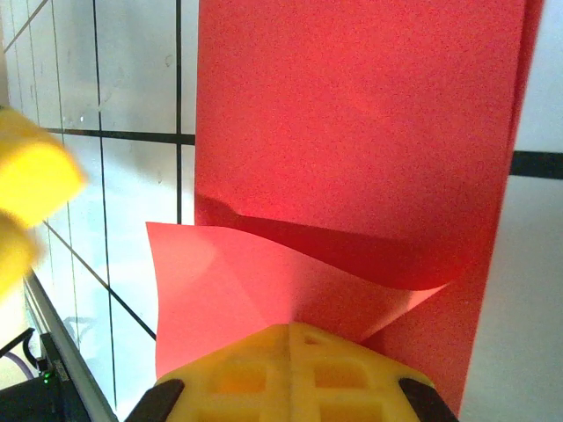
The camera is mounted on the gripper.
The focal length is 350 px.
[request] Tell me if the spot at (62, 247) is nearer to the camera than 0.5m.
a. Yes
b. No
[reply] a
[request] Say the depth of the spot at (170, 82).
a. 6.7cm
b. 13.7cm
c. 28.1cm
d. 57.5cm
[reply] b
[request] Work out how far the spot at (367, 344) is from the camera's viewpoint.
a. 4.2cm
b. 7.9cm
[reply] b
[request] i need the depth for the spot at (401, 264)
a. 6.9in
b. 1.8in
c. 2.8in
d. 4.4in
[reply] c
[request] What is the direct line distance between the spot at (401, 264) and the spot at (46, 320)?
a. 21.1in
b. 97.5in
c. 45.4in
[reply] a
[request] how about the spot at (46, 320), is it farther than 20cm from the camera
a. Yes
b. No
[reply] a
